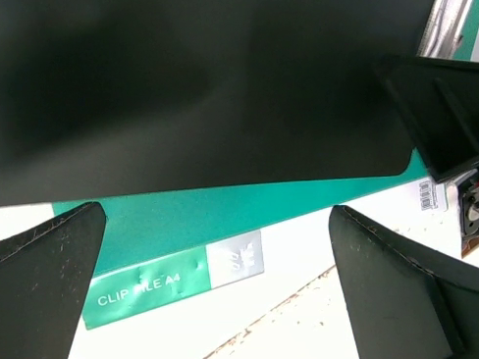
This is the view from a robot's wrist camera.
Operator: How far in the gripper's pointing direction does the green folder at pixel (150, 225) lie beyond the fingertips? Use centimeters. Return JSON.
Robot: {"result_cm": 3.9}
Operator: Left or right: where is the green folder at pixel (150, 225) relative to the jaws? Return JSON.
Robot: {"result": "left"}
